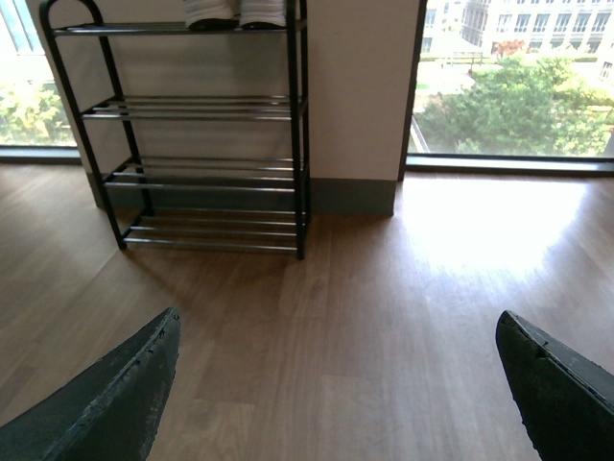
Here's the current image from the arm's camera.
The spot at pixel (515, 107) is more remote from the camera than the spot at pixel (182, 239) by 24 cm.
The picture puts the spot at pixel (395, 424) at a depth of 61 cm.
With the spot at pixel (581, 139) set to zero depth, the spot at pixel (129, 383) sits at -124 cm.
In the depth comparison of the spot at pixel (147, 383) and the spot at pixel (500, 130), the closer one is the spot at pixel (147, 383).
